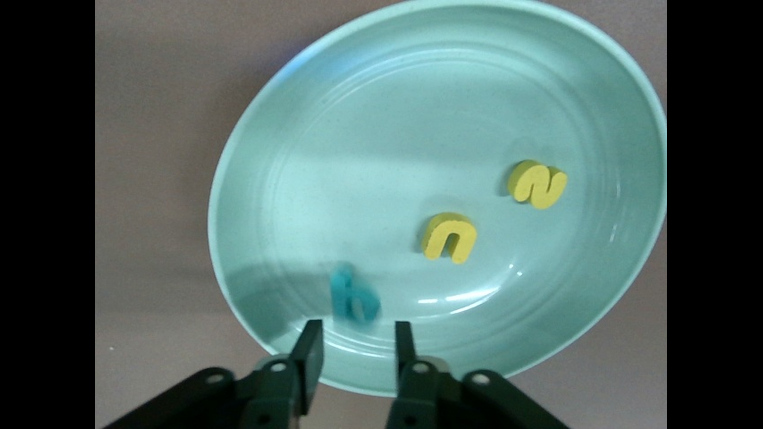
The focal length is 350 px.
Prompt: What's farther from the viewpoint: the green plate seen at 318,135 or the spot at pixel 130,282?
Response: The spot at pixel 130,282.

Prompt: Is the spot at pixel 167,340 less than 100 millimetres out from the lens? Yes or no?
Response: No.

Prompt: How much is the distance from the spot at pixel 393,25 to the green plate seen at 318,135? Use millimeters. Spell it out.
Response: Fifty-one millimetres.

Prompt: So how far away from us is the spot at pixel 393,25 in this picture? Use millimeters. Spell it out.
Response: One hundred twelve millimetres.

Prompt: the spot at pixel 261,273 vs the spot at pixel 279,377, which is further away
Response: The spot at pixel 261,273.

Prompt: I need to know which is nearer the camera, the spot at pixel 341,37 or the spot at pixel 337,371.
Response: The spot at pixel 341,37.

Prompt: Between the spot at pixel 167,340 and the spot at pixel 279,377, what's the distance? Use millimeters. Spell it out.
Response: One hundred twenty millimetres.

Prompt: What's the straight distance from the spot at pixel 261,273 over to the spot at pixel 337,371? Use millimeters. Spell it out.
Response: Seventy-four millimetres.

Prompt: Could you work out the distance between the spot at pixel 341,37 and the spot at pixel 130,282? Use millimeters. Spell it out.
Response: One hundred fifty-nine millimetres.

